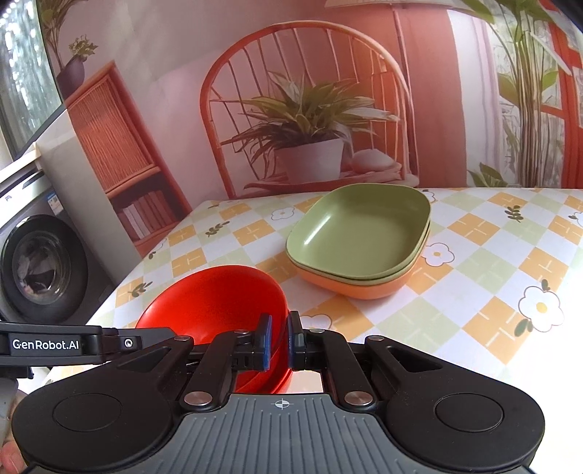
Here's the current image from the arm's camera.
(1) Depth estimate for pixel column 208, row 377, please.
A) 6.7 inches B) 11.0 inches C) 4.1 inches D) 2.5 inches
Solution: D
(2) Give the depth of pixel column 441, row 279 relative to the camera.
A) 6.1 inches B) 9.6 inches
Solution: B
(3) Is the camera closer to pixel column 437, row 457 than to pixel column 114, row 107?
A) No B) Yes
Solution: B
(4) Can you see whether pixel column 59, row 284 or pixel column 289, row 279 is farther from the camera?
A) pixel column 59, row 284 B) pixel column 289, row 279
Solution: A
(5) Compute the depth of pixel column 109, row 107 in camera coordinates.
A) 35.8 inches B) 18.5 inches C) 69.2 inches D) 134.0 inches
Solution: B
